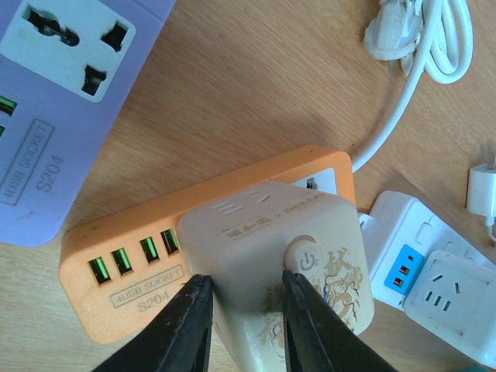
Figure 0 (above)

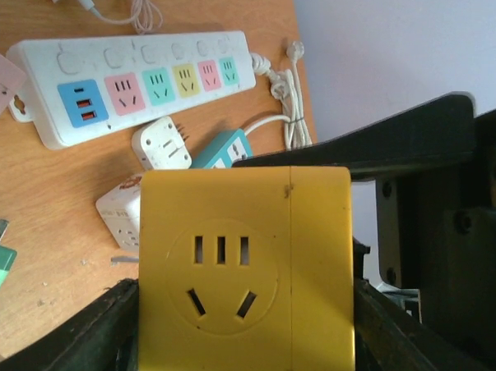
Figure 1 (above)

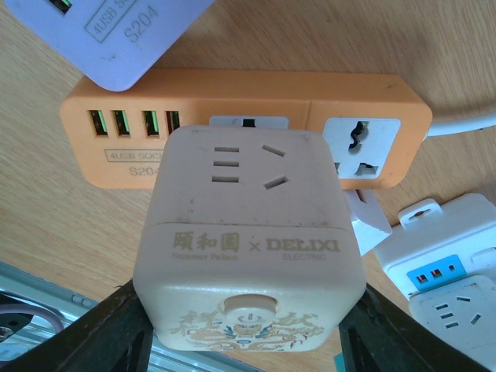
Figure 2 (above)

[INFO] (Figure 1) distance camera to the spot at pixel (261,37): 54.1 cm.
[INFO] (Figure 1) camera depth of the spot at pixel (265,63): 49.3 cm.
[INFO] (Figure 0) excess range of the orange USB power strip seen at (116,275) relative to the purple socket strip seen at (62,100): 2.1 cm.
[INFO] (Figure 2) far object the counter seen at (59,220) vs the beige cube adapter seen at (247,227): The counter.
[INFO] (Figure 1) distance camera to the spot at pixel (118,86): 27.9 cm.
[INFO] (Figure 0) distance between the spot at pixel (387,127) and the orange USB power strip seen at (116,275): 19.2 cm.
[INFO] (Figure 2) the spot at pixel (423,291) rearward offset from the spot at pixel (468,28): 9.0 cm.
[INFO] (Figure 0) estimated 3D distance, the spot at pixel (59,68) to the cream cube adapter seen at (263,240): 9.4 cm.
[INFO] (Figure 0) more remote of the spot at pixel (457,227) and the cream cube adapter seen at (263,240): The spot at pixel (457,227).
